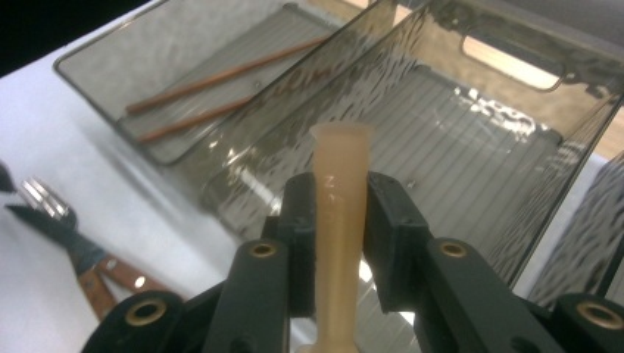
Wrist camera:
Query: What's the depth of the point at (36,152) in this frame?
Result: 295mm
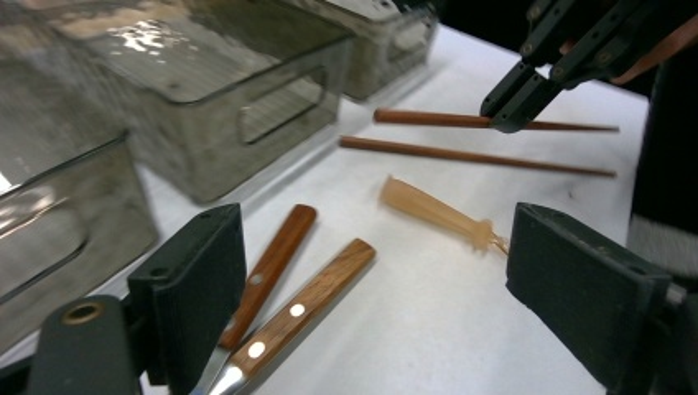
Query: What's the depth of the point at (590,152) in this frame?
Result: 343mm
